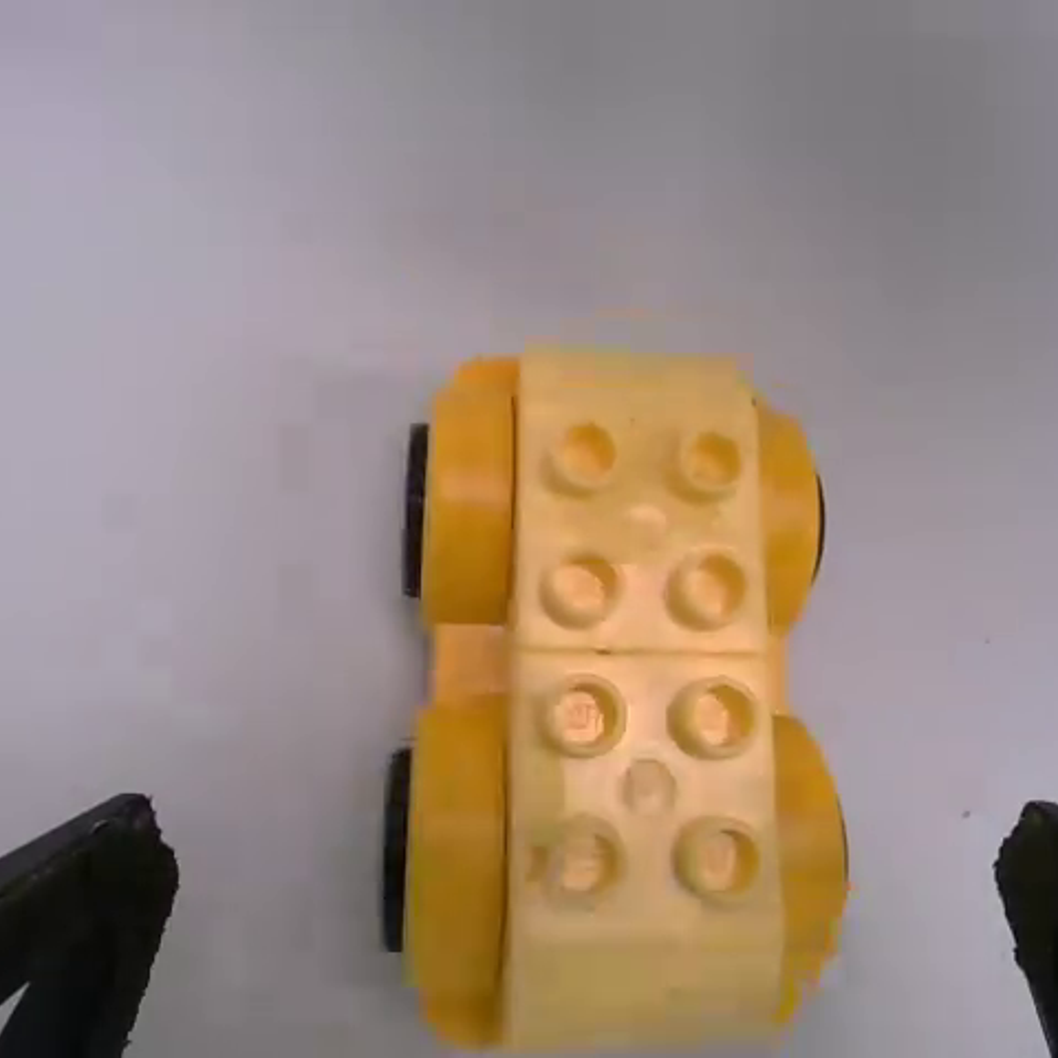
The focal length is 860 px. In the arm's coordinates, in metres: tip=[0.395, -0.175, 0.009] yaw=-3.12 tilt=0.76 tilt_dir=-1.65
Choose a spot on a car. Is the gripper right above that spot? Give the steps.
Car: pixel (644, 726)
Going straight down, the gripper lands at: (583, 849)
Offset right in the image ≈ 0.007 m
Offset up in the image ≈ 0.014 m
Image right, in the arm's axes = (cos(yaw), sin(yaw)) = (cos(-3.12), sin(-3.12)) = (-1.000, -0.022)
Image up, in the arm's axes = (-sin(yaw), cos(yaw)) = (0.022, -1.000)
Move = offset right * image right + offset up * image up = 0.007 * (-1.000, -0.022) + 0.014 * (0.022, -1.000) = (-0.007, -0.014) m
Target = tip + move = (0.395, -0.175) + (-0.007, -0.014) = (0.388, -0.189) m
Length of the move = sqrt((-0.007)^2 + (-0.014)^2) = 0.016 m
Lined up (within 0.02 m)? 0.016 < 0.02, so yes
